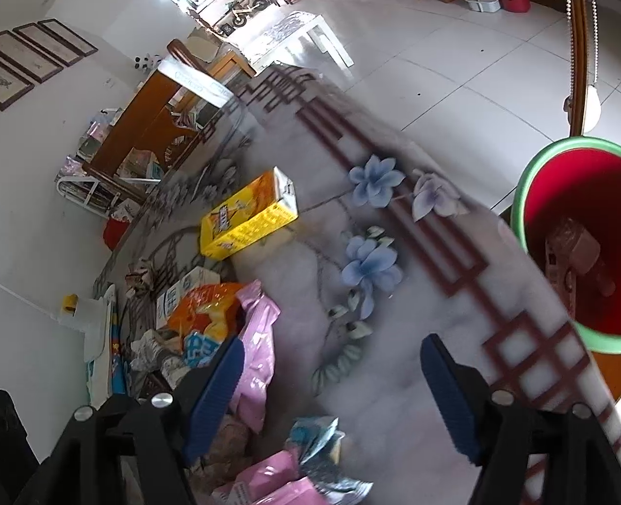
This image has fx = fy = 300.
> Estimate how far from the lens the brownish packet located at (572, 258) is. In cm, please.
Approximately 31.6 centimetres.
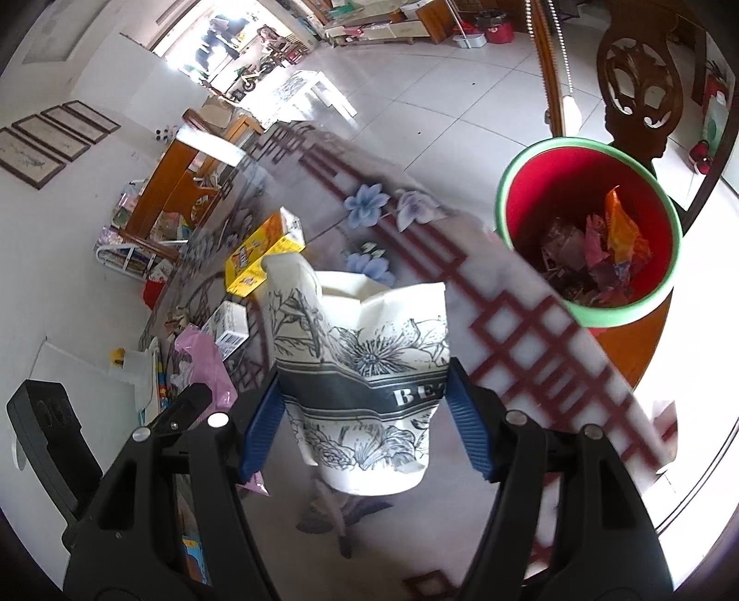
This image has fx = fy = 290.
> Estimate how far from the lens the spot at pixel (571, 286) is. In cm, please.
Approximately 35.5 centimetres.
